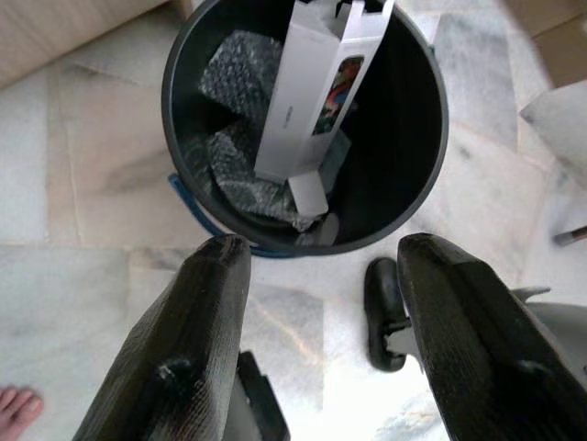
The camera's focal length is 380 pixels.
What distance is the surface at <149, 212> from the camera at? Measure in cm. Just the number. 59.3
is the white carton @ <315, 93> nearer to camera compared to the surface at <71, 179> yes
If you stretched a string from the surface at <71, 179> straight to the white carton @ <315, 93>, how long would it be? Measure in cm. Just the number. 41.0
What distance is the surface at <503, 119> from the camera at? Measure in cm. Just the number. 72.3
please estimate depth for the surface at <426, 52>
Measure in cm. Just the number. 38.2
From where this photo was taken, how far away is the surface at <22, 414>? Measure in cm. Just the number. 53.7
